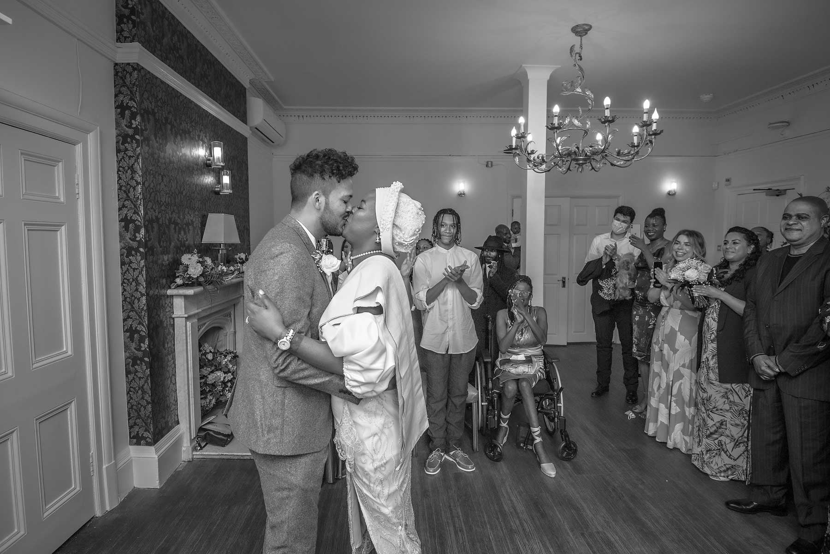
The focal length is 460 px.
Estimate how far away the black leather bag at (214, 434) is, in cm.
346.3
